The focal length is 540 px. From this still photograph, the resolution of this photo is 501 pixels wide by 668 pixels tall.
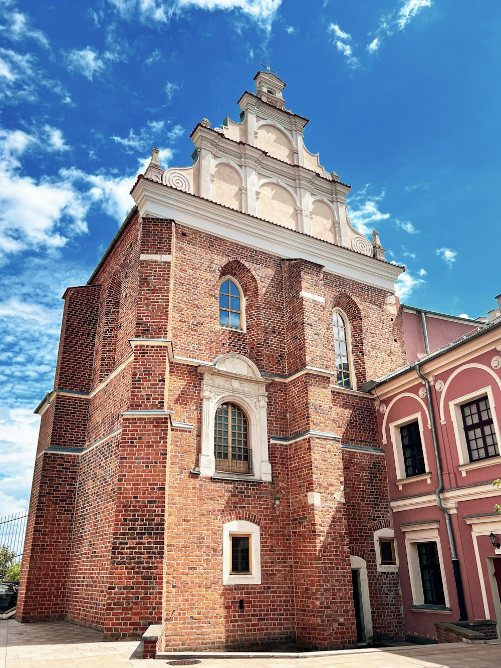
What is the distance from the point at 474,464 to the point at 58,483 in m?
11.4

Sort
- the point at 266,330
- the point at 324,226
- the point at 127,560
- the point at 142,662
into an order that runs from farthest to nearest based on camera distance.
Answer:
the point at 324,226 → the point at 266,330 → the point at 127,560 → the point at 142,662

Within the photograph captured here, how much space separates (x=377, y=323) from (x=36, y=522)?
12337 millimetres

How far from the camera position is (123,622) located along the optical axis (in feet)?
34.7

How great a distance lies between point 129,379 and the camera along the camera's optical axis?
1327 cm

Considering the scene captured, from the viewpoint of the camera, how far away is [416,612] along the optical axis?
47.6 feet

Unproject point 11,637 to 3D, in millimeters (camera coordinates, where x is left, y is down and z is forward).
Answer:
(5078, 6444, 11461)

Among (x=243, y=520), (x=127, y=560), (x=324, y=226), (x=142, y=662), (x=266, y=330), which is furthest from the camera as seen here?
(x=324, y=226)

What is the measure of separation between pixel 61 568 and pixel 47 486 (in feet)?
7.48

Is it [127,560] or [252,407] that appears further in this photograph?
[252,407]

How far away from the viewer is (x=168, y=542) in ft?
39.7

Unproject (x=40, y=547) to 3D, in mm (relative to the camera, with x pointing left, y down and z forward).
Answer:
(5833, 5923, 14984)

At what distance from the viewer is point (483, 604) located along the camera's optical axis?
489 inches

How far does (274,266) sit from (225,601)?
9.54m

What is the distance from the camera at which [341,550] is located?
13.6 meters

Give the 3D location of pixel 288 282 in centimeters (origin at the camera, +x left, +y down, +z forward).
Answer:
(-118, -159, 1678)

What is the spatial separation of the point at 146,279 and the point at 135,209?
2.89 meters

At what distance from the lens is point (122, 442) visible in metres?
11.8

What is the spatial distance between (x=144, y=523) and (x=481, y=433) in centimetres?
841

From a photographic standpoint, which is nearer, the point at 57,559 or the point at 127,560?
the point at 127,560

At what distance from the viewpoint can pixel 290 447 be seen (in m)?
14.9

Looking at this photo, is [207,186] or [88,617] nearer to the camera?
[88,617]

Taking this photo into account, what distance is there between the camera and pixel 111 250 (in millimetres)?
18250
